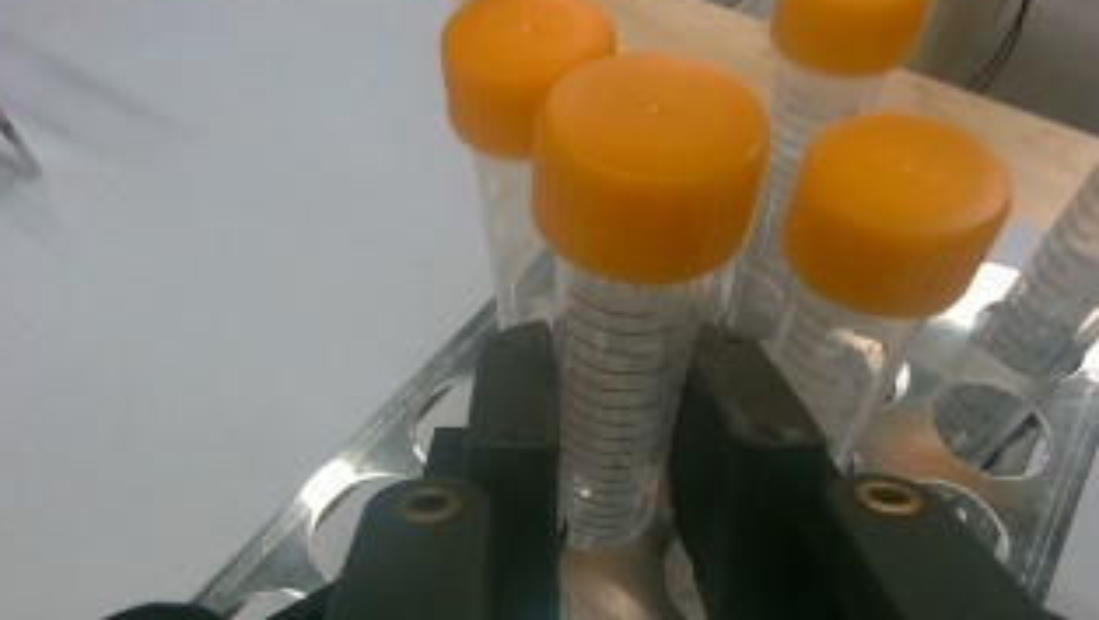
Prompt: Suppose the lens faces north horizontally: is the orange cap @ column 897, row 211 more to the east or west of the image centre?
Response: east

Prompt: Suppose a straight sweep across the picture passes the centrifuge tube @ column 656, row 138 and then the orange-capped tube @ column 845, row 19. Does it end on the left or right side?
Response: right

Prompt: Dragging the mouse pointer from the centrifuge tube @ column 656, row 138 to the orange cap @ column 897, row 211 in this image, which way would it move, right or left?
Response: right

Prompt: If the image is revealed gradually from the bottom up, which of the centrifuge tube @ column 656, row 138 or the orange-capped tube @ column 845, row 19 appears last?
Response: the orange-capped tube

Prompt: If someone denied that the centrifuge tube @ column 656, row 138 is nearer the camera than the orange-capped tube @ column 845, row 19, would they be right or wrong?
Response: wrong

